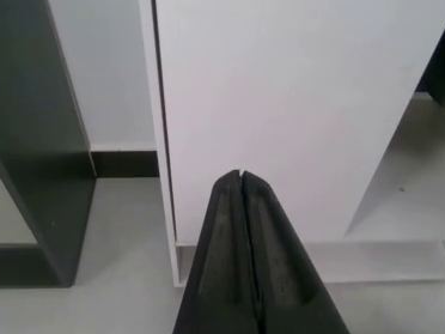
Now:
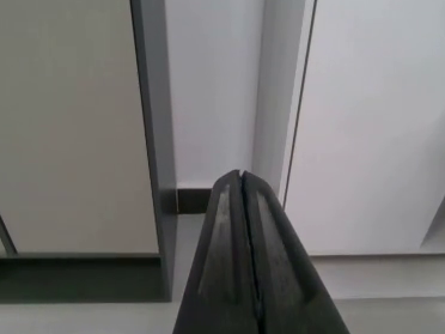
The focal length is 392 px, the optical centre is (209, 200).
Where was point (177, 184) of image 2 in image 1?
[90, 147]
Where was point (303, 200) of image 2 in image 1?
[195, 190]
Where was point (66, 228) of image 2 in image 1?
out of view
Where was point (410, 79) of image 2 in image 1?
[311, 46]
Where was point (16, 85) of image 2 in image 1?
out of view
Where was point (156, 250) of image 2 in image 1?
[35, 240]
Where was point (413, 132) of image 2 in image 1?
[322, 113]
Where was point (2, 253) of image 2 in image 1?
out of view
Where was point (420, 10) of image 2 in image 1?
out of view
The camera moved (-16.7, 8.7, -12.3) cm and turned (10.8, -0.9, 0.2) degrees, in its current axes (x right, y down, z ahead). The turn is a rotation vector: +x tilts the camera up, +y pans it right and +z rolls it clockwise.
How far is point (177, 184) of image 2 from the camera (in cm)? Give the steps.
Match in image 1: (90, 147)
Lens distortion: small
Without the rotation = (90, 147) rotated by (-10.8, 0.9, -0.2) degrees = (98, 222)
Parallax in x = 98 - 177 = -79 px
Pixels from centre = 98 - 209 = -111 px
Depth = (focal length * move right - pixels from centre * move ahead) / parallax = (392 * (-16.7) - (-111) * (-12.3)) / (-79) = (-6546.4 - 1365.3) / (-79) = -7911.7 / (-79) = 100.1 cm
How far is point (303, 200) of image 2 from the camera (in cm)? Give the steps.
Match in image 1: (195, 190)
Lens distortion: small
Without the rotation = (195, 190) rotated by (-10.8, 0.9, -0.2) degrees = (201, 264)
Parallax in x = 201 - 303 = -102 px
Pixels from centre = 201 - 209 = -8 px
Depth = (focal length * move right - pixels from centre * move ahead) / parallax = (392 * (-16.7) - (-8) * (-12.3)) / (-102) = (-6546.4 - 98.4) / (-102) = -6644.8 / (-102) = 65.1 cm
